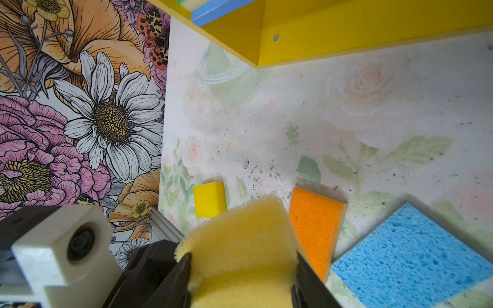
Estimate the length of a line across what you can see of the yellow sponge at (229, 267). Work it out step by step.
True span ≈ 5.2 cm
Opposite edges: (189, 280), (299, 245)
Apparent span = √((299 − 189)² + (280 − 245)²) = 115 px
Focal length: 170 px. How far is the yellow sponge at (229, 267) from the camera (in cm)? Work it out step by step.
Depth = focal length × true span ÷ apparent span = 170 × 5.2 ÷ 115 = 7.7 cm
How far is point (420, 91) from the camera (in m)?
0.180
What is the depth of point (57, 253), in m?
0.087
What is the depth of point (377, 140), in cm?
20.5
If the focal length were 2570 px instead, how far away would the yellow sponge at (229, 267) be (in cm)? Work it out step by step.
Depth = focal length × true span ÷ apparent span = 2570 × 5.2 ÷ 115 = 116.2 cm
